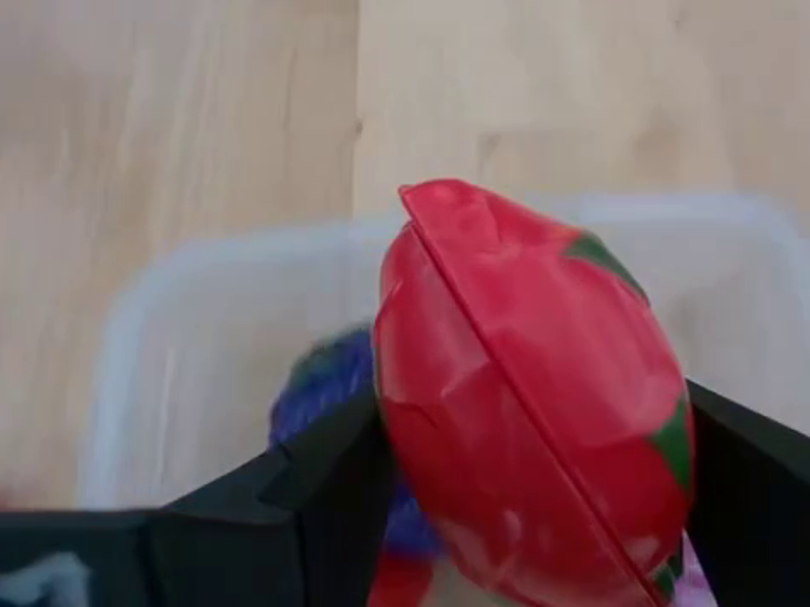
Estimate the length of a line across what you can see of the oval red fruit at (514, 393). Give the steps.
True size ~ 4.3 cm
Opposite edges: (379, 393), (686, 393)
Size in the image = 686 - 379 = 307 px
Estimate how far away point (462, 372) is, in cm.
7.1
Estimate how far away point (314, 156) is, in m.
0.213
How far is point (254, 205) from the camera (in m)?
0.206
